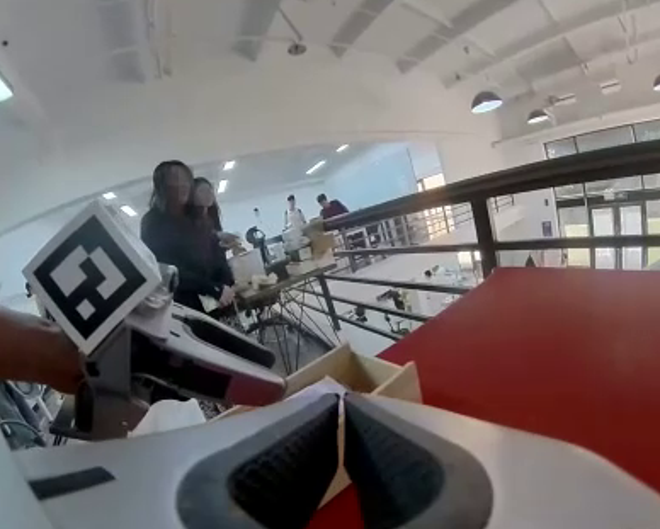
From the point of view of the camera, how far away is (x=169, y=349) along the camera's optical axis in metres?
0.141

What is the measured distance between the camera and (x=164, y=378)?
0.144 metres

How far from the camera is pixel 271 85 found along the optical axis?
11.173 feet

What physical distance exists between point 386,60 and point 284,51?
2.201 m

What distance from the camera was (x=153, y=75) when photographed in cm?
249.3

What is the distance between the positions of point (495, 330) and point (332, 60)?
4970 millimetres

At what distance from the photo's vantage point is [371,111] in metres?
4.311

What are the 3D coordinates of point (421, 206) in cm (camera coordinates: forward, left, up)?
(103.0, -38.2, 24.5)

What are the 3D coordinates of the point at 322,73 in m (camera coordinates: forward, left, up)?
(3.750, 0.148, 3.200)

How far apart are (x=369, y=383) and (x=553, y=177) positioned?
755mm

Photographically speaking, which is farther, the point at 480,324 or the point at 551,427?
the point at 480,324

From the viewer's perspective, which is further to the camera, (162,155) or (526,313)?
(162,155)

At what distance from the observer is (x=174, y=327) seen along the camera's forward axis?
0.161m

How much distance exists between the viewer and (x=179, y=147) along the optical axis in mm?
2956

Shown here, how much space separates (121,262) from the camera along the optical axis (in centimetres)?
12.7

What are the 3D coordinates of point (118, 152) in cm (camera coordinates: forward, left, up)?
(257.5, 267.0, 141.6)

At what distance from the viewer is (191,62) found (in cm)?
277.4

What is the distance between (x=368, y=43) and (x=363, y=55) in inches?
14.38

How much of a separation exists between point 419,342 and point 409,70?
5917mm

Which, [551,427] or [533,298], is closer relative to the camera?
[551,427]

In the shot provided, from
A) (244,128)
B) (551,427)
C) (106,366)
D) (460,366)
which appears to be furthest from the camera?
(244,128)

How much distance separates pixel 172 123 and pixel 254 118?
1138 millimetres

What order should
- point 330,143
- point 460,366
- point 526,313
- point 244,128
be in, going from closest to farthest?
point 460,366
point 526,313
point 244,128
point 330,143
